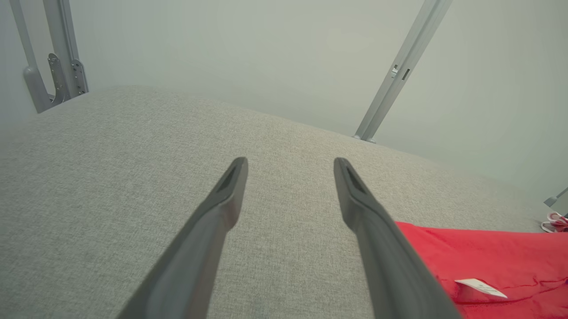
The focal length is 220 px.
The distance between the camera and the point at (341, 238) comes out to 22.9 cm.
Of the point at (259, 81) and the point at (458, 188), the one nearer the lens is the point at (458, 188).
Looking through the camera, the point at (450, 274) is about 22.3 cm away.
